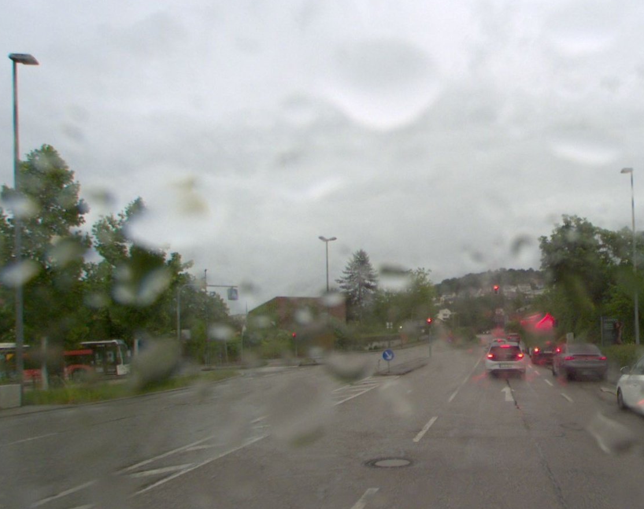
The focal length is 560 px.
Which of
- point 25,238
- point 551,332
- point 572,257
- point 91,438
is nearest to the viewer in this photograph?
point 91,438

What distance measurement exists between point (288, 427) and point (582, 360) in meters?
13.5

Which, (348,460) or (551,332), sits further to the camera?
(551,332)

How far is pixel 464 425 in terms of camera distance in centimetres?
1002

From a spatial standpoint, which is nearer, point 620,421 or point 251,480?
point 251,480

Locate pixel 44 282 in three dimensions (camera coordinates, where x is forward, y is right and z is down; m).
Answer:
(19.95, -7.84, 1.03)

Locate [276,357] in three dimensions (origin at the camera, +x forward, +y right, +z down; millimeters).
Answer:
(68759, -4697, 11963)

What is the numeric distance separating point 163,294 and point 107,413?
12.0m

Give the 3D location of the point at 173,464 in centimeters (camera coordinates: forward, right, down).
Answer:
(800, -187, 278)

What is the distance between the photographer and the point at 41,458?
9.12 m

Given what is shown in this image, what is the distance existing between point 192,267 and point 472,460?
22680 millimetres

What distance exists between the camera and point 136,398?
20.7 metres

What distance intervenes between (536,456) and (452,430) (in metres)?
2.78

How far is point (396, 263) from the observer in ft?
90.5

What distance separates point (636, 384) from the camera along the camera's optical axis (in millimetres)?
8730

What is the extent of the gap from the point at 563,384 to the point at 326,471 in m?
14.7

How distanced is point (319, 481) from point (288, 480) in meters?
0.38

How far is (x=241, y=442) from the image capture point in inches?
372

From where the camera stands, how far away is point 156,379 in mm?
24179

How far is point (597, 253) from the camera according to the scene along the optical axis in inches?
1374

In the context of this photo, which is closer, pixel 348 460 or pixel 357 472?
pixel 357 472

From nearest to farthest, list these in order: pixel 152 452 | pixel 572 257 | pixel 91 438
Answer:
1. pixel 152 452
2. pixel 91 438
3. pixel 572 257

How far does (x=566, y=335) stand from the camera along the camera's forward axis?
5386cm
